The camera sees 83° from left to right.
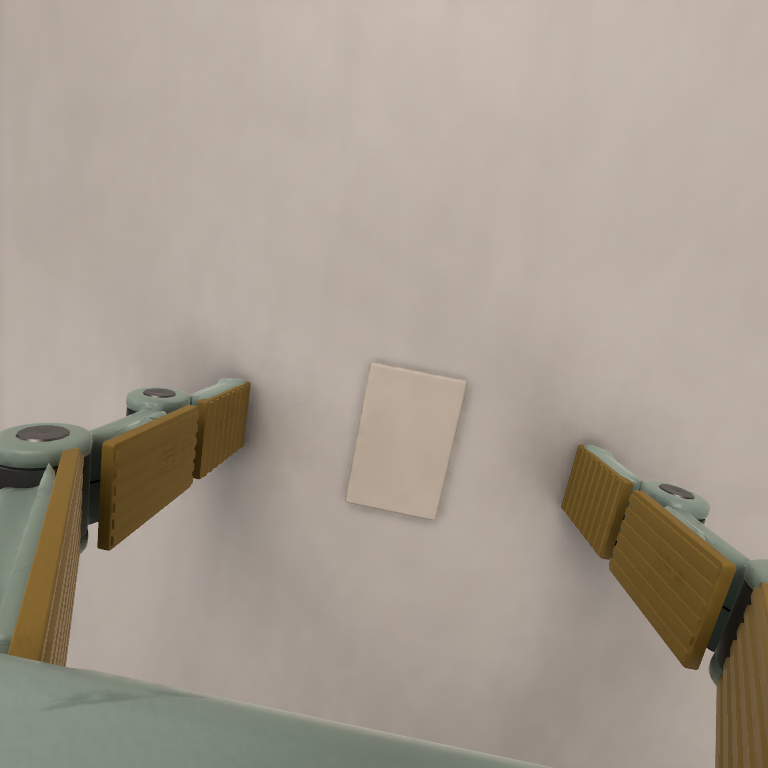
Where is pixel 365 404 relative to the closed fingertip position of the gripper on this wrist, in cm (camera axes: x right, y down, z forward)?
(-1.9, -2.1, 0.3)

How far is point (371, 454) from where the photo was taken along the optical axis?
20.5 centimetres

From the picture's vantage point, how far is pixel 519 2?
16.8cm

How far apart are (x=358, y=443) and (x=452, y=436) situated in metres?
0.04

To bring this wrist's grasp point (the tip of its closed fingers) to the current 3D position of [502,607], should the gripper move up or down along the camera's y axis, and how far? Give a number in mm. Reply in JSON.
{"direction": "down", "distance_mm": 82}

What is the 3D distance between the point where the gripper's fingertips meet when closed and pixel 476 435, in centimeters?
3.4

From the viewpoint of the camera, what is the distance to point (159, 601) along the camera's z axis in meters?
0.23

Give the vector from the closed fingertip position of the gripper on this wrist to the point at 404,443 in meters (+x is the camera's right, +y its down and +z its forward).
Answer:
(-0.001, -0.003, 0.005)

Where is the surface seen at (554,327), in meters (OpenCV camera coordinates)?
(0.075, -0.025, 0.191)

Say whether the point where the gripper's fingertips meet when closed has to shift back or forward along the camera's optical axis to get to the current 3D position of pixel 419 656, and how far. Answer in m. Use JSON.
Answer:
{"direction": "forward", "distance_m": 0.030}

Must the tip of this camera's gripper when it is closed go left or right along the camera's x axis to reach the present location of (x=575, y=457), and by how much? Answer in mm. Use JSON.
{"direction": "right", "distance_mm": 77}

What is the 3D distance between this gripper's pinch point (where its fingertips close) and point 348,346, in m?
0.05

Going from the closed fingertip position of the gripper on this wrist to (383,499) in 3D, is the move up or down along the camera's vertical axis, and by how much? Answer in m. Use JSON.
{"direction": "down", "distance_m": 0.025}

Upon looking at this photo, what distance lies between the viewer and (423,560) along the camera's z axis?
21.7cm

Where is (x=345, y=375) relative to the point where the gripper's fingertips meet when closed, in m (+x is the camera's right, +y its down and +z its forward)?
(-0.028, -0.034, 0.004)

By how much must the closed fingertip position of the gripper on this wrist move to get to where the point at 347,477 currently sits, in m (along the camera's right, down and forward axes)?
(-0.028, 0.015, 0.013)

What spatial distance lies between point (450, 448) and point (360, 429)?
0.140 feet

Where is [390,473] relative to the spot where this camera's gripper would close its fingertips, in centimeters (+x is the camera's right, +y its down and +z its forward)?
(-0.7, 1.2, 0.8)

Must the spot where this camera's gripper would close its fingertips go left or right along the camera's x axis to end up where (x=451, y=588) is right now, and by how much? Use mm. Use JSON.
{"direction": "right", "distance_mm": 24}

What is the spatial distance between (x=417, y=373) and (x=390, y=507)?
0.218ft
